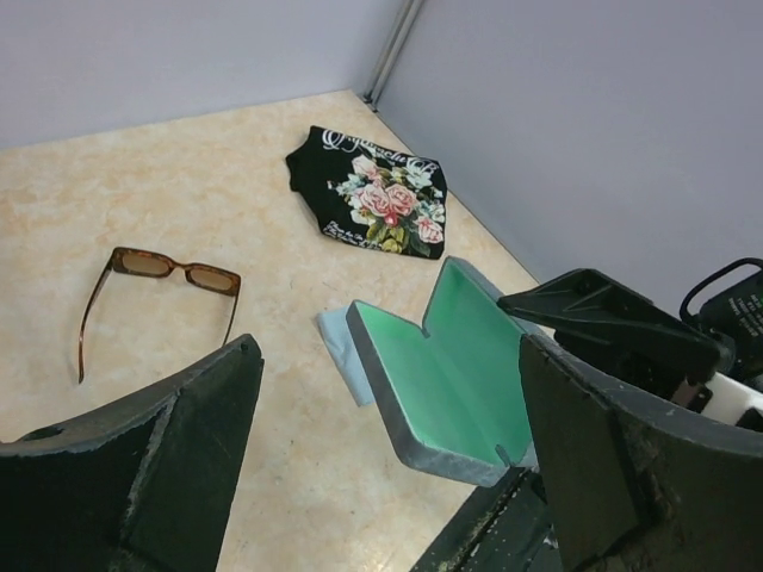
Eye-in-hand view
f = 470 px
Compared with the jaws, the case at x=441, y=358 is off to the right.
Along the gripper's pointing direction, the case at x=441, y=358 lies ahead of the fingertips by 9.8cm.
